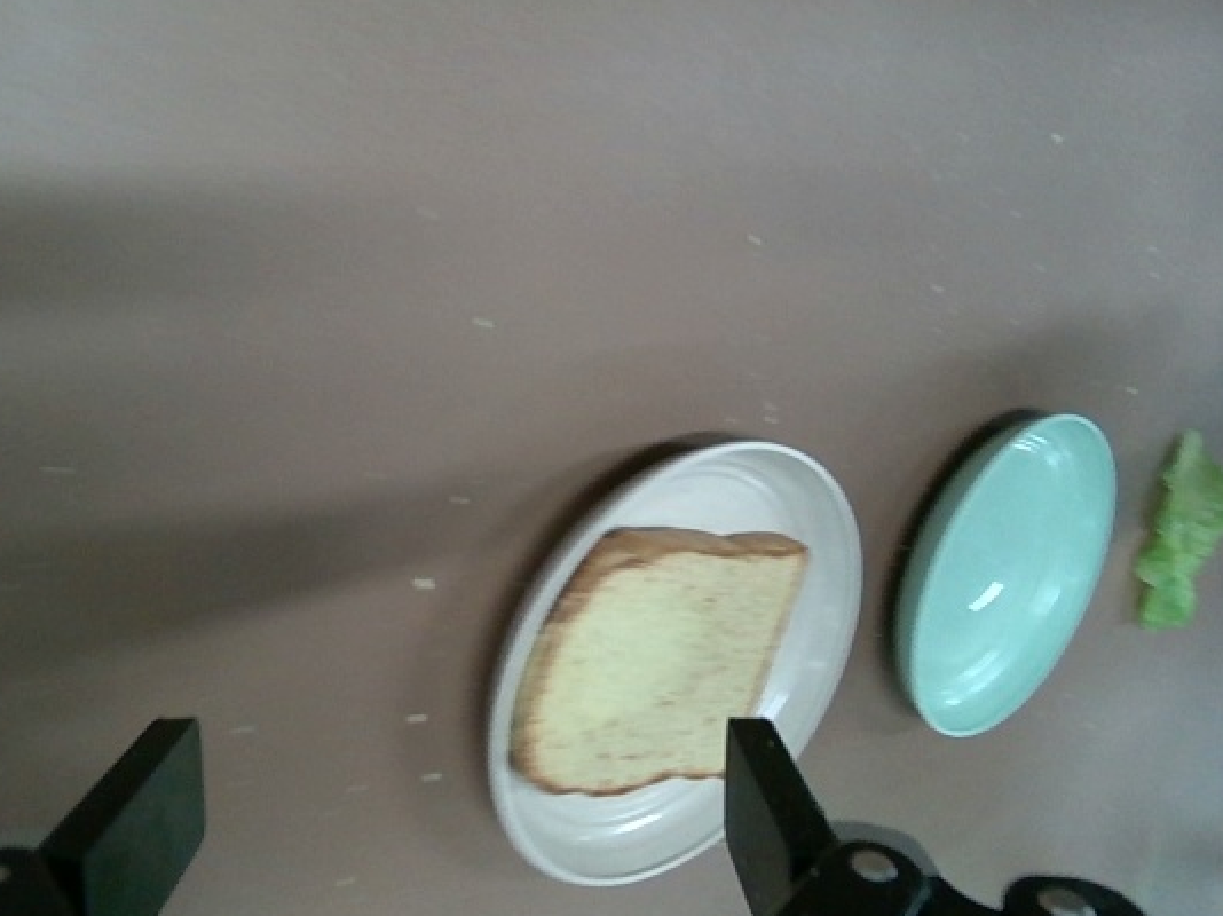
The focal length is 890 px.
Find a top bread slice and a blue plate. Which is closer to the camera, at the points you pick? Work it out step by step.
Top bread slice: pixel (660, 637), depth ~ 36.3 cm
Blue plate: pixel (1011, 546), depth ~ 53.9 cm
Comparison: 36.3 < 53.9
Closer to the camera: top bread slice
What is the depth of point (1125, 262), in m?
0.536
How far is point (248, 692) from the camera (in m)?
0.287
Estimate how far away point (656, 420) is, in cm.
35.5
